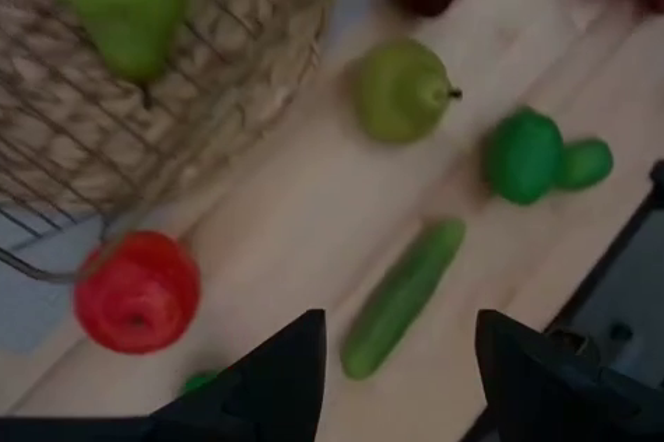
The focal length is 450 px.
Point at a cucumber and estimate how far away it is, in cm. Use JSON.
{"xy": [400, 297], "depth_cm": 39.4}
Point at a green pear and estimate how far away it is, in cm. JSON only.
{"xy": [404, 93], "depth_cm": 33.3}
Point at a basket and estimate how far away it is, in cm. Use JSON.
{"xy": [41, 136], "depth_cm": 30.5}
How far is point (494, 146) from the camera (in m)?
0.412
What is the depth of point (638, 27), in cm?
50.1
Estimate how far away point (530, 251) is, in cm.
48.0
